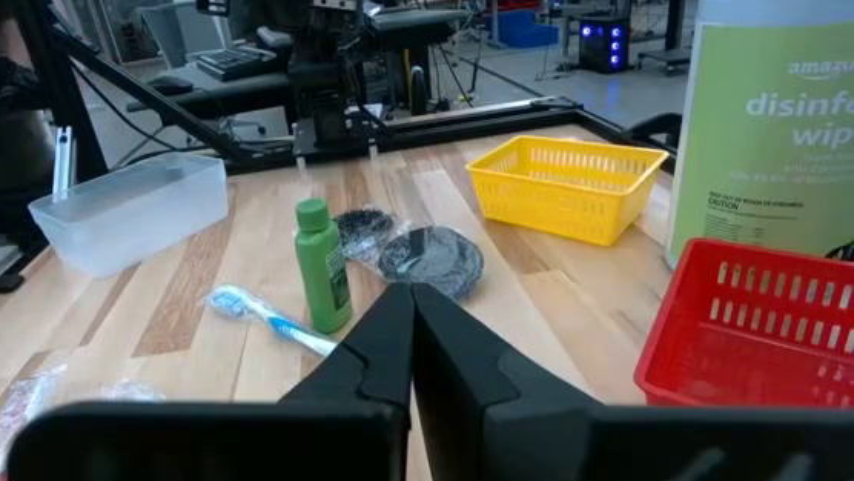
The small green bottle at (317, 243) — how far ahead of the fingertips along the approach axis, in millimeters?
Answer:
220mm
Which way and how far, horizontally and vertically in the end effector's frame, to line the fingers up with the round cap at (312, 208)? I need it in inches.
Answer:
1.8in left; 2.3in down
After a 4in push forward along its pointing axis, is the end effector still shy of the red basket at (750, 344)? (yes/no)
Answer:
yes
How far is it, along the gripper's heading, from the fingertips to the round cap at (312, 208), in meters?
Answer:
0.228m
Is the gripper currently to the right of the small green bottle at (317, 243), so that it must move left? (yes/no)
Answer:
yes
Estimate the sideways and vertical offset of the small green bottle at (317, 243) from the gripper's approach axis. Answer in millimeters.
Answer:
43mm left; 82mm down
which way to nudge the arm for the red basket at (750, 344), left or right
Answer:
right
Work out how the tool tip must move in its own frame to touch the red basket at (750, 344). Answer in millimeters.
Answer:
227mm right; 124mm down; 161mm forward
